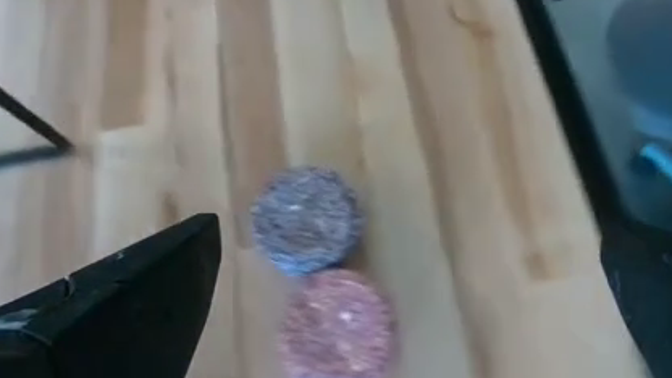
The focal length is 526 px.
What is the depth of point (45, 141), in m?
0.372
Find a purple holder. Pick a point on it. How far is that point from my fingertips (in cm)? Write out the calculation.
Where the fingertips would meet: pixel (414, 249), depth ≈ 11.0 cm
Purple holder: pixel (338, 331), depth ≈ 26.8 cm
Forward = object depth - fingertip depth = 26.8 - 11.0 = 15.8 cm
Right of the fingertips ≈ -2.4 cm
Down from the fingertips ≈ 7.0 cm
Total distance = sqrt(forward^2 + right^2 + down^2) = sqrt(15.8^2 + (-2.4)^2 + 7.0^2) = 17.4 cm
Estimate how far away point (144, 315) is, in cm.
7.8
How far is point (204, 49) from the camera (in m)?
0.396
